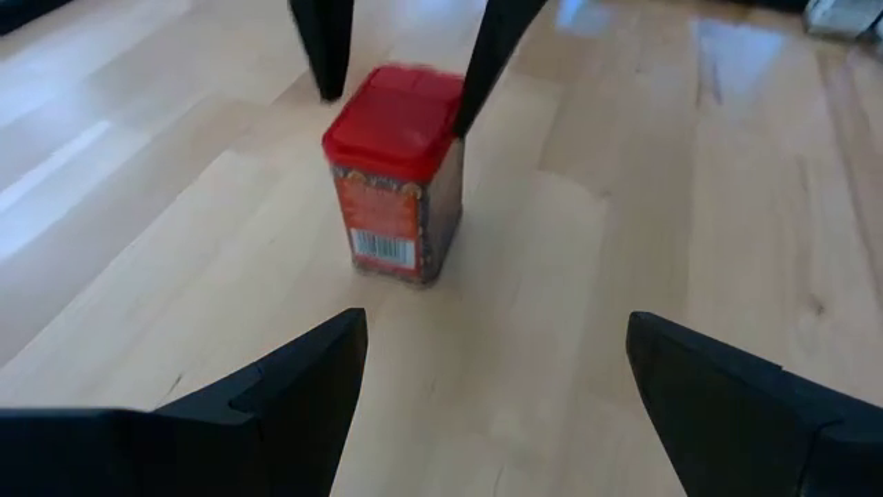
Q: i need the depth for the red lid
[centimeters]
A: 16.7 cm or so.
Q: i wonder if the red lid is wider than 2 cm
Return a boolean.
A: True
